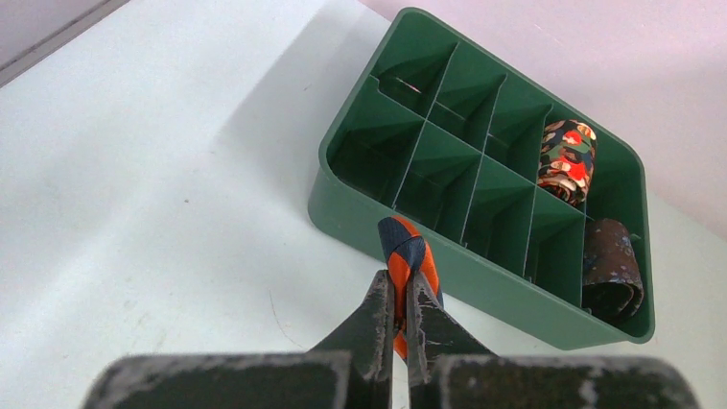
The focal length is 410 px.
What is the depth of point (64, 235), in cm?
26.4
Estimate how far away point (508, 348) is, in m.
0.37
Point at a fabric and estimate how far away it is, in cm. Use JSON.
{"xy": [569, 136], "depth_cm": 39.5}
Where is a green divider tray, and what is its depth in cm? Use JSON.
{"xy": [433, 139], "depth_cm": 36.4}
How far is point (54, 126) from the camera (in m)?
0.29
